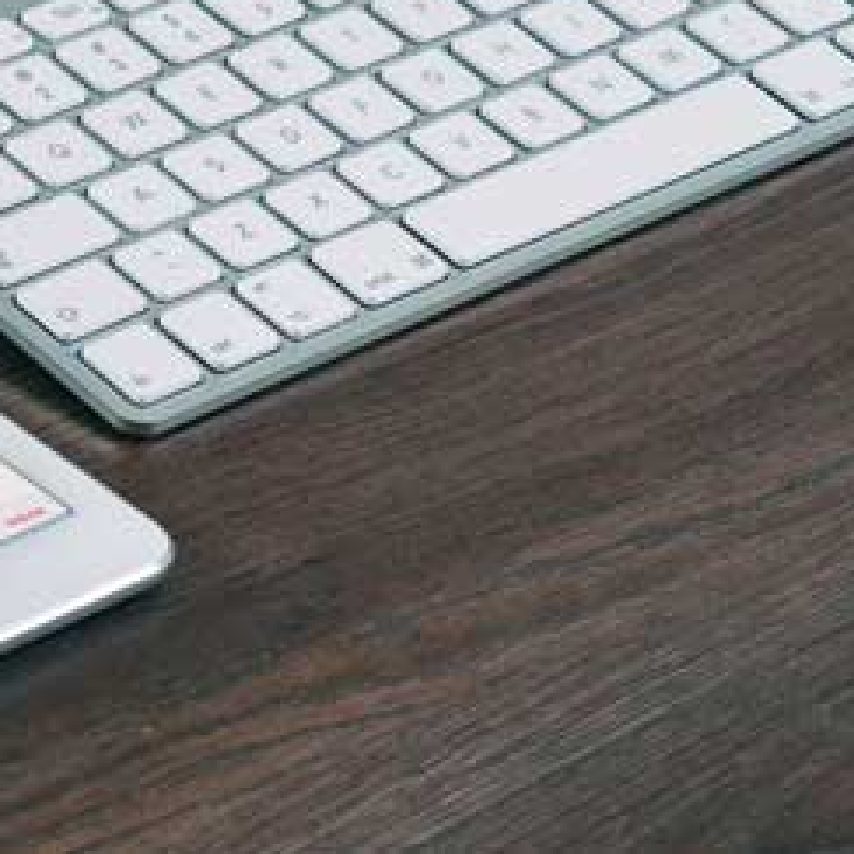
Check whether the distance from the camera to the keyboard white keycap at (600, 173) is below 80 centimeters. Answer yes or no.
no

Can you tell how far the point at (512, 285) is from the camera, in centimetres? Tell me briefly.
Depth: 100.0 centimeters.

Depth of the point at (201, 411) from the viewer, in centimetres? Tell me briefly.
Looks like 97.0 centimeters.

